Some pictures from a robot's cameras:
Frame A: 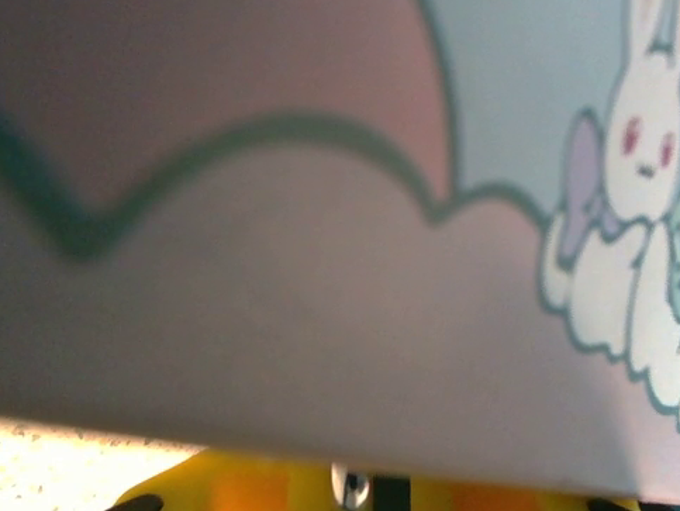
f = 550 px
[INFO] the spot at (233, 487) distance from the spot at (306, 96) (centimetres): 4.9
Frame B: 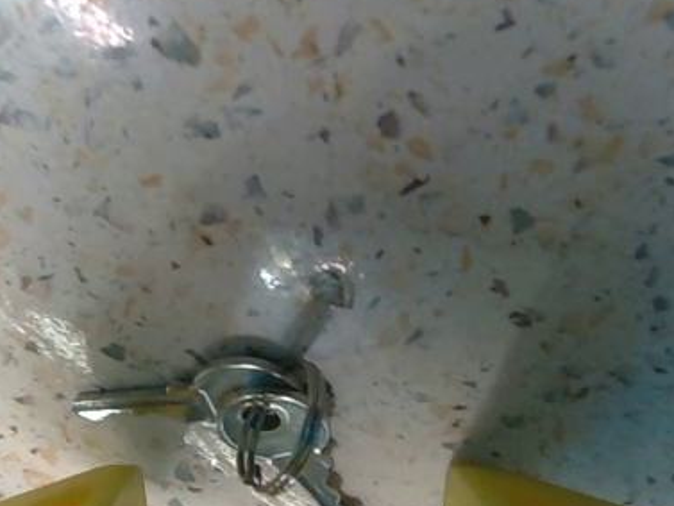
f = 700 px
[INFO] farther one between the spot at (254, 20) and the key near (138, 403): key near (138, 403)
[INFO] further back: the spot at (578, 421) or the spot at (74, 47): spot at (578, 421)
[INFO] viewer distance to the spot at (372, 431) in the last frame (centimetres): 8.9
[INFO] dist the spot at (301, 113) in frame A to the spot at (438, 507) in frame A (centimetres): 4.7
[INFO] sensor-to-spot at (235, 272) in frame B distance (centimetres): 7.5
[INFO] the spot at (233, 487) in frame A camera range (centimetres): 6.7
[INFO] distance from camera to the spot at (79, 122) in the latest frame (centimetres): 6.6
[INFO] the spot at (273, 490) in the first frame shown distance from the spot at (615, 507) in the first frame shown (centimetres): 3.9
